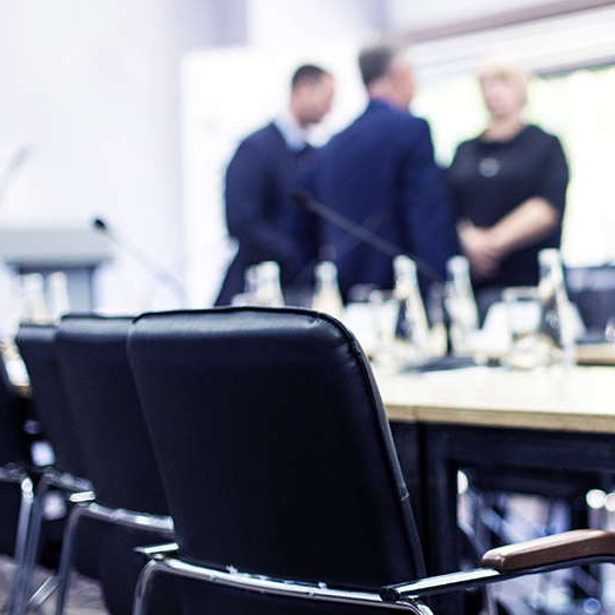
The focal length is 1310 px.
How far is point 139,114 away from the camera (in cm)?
766

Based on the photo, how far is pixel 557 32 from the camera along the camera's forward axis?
22.6 ft

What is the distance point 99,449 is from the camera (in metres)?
2.12

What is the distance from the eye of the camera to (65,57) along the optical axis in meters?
7.40

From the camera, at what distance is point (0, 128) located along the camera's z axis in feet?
23.6

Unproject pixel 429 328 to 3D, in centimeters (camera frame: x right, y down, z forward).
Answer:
(36, 6, 379)

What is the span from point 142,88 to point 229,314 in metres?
6.35

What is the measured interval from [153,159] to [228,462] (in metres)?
6.31

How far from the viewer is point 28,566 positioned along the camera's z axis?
2.57 m

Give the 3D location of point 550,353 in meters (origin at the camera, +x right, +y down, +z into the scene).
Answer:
(0.48, 0.09, 2.58)

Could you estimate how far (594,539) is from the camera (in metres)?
1.56

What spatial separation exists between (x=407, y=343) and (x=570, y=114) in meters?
4.44

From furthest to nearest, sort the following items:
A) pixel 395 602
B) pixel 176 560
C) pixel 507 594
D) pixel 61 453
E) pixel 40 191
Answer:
pixel 40 191, pixel 507 594, pixel 61 453, pixel 176 560, pixel 395 602

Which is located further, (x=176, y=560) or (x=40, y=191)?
(x=40, y=191)

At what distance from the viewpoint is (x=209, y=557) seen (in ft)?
5.41

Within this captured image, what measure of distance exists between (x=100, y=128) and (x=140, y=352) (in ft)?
19.9

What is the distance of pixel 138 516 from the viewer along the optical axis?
6.77ft

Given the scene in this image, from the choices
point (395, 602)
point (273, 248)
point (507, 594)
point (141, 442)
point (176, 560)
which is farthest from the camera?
point (273, 248)

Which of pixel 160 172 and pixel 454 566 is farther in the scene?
pixel 160 172

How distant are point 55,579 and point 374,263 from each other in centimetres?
210

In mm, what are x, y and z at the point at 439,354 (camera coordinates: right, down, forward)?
(330, 118, 3269)

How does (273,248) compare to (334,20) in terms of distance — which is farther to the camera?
(334,20)

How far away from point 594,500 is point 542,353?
1818 mm
